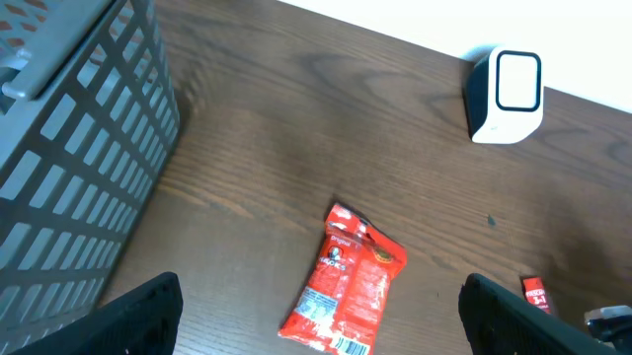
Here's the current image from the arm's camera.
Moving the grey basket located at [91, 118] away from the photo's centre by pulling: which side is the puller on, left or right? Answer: left
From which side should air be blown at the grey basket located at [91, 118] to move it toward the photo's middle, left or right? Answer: left
